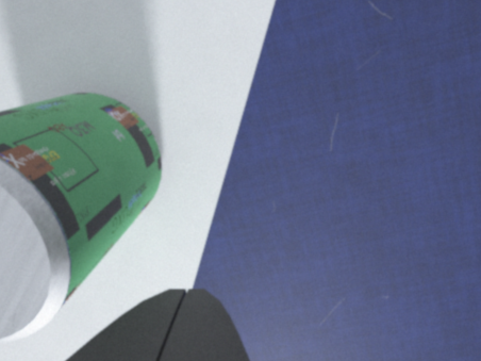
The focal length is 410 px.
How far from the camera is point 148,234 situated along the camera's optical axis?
0.811 ft

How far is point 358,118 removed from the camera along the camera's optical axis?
21.2 centimetres

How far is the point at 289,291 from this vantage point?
250 millimetres

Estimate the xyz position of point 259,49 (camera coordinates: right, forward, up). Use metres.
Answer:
(0.010, 0.207, 0.065)

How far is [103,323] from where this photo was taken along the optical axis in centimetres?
27.2

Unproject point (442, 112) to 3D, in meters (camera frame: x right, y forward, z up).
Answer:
(0.104, 0.206, 0.035)

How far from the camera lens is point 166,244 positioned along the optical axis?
0.248 metres

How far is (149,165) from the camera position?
20.7cm

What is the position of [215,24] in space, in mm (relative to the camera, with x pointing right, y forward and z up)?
(-12, 205, 77)

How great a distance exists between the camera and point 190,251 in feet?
0.815

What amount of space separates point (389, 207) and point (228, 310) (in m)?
0.120

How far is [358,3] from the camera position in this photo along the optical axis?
19.5 centimetres

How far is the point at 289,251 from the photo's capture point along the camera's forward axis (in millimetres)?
241
